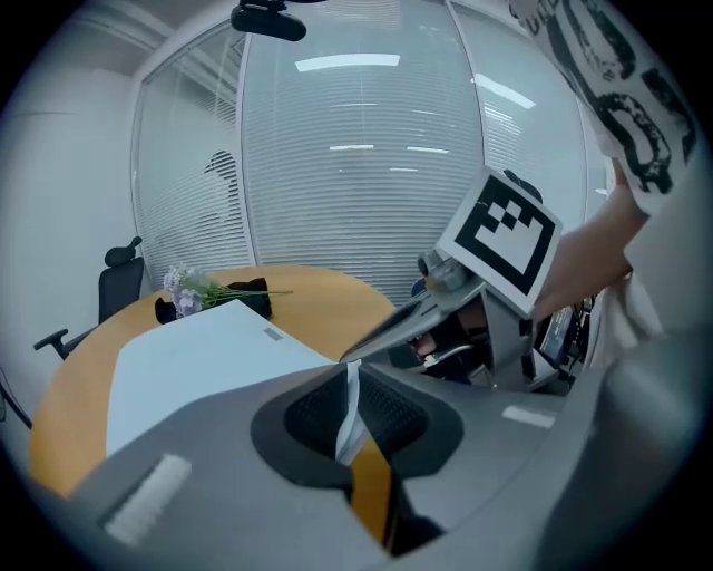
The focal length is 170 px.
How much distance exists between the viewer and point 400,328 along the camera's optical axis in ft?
0.377

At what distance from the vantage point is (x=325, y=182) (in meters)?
0.630

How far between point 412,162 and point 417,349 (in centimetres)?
75.4

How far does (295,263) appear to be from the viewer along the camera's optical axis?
30.23 inches

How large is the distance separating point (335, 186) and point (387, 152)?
25.7 centimetres

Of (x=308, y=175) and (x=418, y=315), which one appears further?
(x=308, y=175)

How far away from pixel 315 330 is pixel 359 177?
61.8cm

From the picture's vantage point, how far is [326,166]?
23.76 inches

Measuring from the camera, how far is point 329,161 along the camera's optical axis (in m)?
0.594

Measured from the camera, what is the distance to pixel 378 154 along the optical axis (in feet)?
1.898

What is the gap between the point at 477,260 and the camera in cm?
7.2

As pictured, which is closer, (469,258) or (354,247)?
(469,258)

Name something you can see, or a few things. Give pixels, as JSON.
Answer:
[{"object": "folder", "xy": [199, 363]}]

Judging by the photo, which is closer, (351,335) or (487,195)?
(487,195)

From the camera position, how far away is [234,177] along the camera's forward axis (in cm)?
59.8

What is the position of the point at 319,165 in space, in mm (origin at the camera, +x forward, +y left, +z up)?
(602, 134, 484)

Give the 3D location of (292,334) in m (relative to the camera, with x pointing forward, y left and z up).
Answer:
(0.291, 0.109, -0.094)

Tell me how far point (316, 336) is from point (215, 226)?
2.751ft
